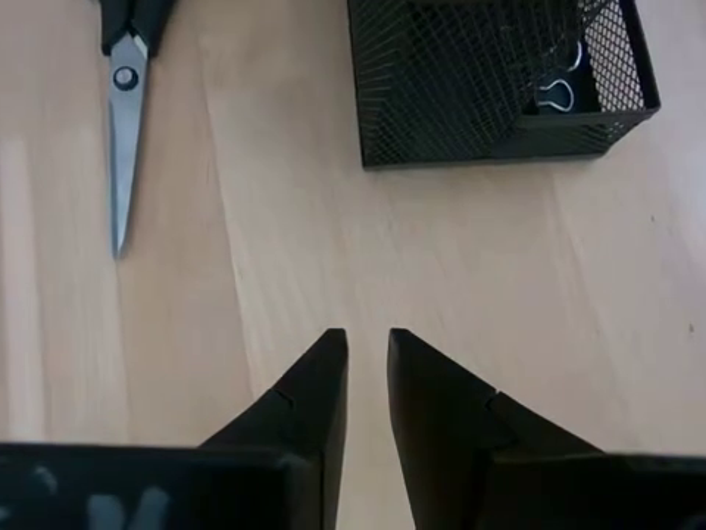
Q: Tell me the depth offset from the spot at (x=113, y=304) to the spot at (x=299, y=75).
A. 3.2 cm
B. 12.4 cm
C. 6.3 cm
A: A.
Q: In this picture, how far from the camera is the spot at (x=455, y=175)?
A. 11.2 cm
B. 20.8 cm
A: B.
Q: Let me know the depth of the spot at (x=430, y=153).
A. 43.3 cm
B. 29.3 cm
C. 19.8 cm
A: C.
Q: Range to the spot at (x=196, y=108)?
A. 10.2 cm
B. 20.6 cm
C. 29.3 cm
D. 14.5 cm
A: B.
